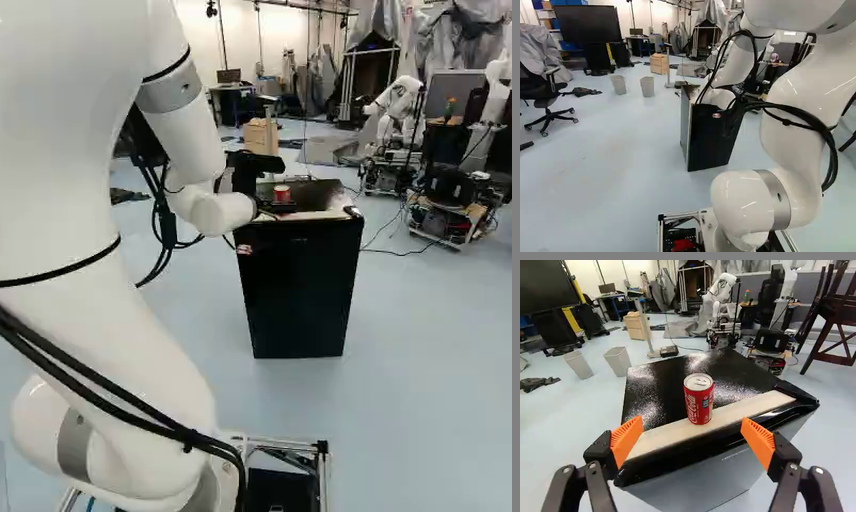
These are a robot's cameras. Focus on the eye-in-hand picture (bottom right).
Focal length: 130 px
The red soda can at (x=698, y=402) — how wide is it in reality? In millimeters, please.
54 millimeters
Measure the pale strip at (x=657, y=441) to the black compact fridge at (x=651, y=391), straight line. In millimeters, please.
169 millimeters
Give the true size of the red soda can at (x=698, y=402) along its longest axis. In millimeters, please.
112 millimeters
Can you tell how far the wooden drawer cabinet at (x=636, y=328) is from the camera? In millimeters, please.
3167 millimeters
